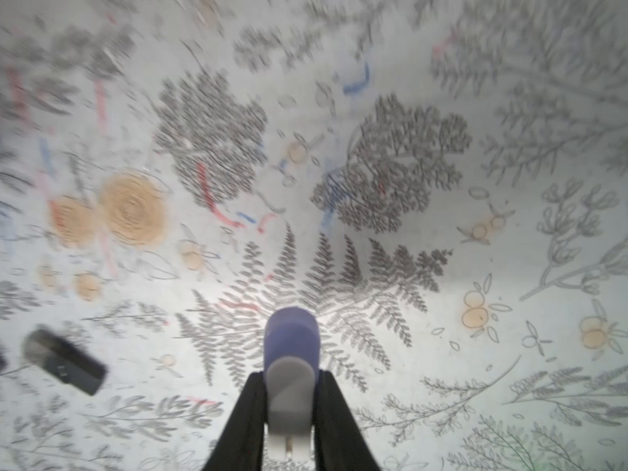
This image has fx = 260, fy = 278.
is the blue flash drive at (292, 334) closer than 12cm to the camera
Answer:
Yes.
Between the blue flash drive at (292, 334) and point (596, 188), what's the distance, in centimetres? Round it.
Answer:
15
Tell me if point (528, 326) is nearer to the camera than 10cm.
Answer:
No.
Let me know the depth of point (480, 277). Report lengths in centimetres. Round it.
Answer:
14
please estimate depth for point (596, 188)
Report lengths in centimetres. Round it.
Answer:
13
